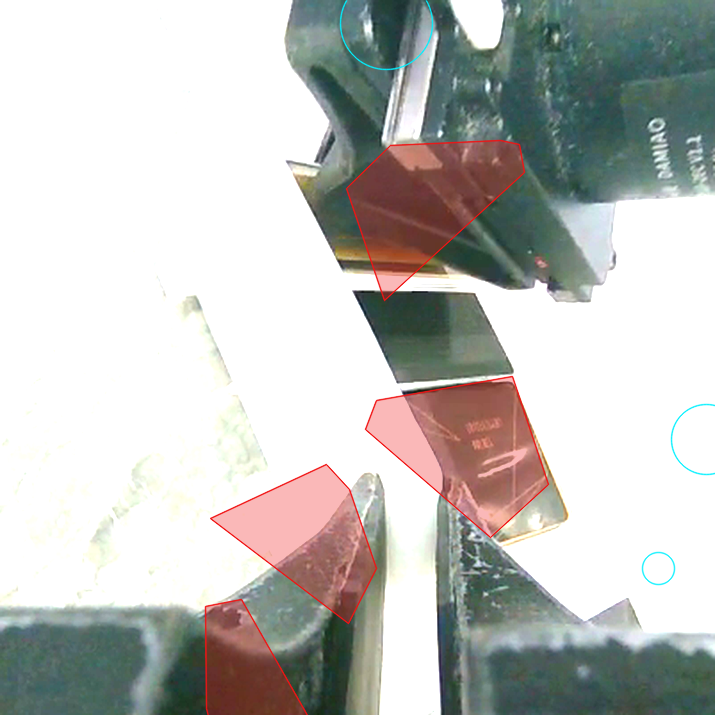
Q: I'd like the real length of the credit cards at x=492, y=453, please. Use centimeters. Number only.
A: 5.5
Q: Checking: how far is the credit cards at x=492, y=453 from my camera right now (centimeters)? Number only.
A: 23.1
